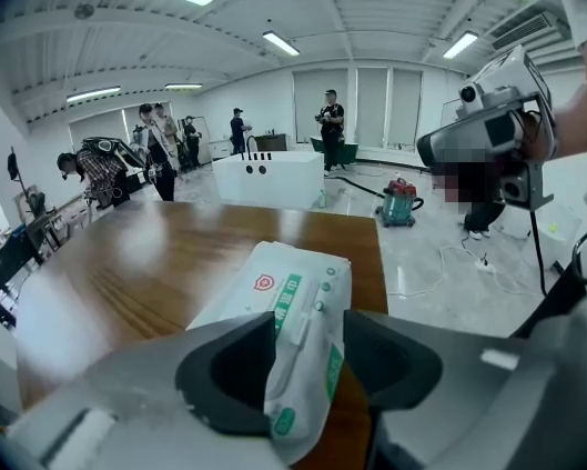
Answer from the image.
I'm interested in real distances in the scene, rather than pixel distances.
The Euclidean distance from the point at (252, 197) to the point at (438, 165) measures 239 cm.
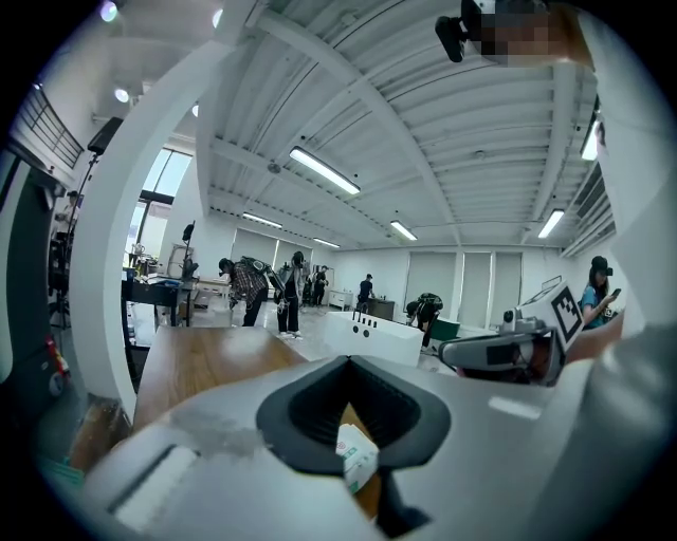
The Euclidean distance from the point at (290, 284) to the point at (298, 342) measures 101 cm.
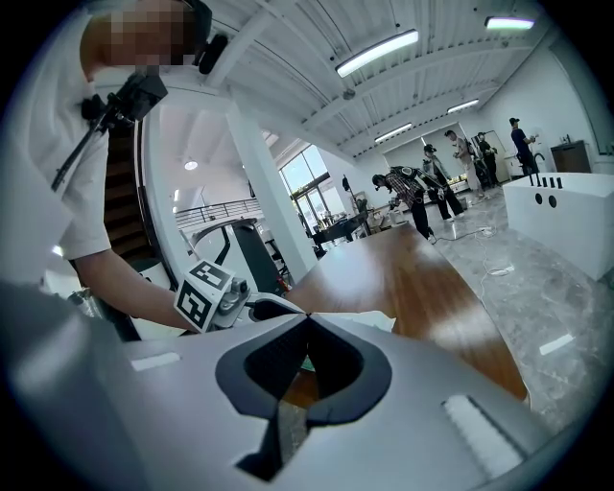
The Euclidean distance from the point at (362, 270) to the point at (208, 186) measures 734 cm.
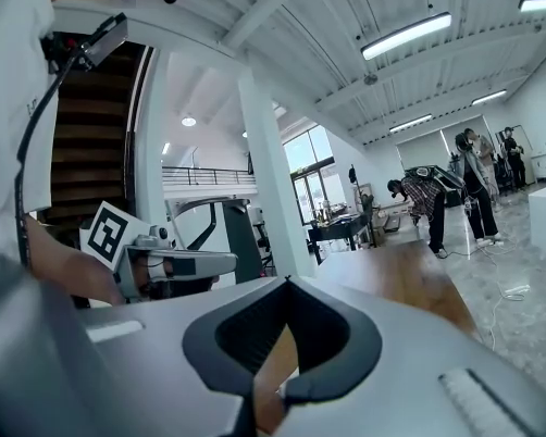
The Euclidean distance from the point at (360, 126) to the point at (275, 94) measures 305 cm.
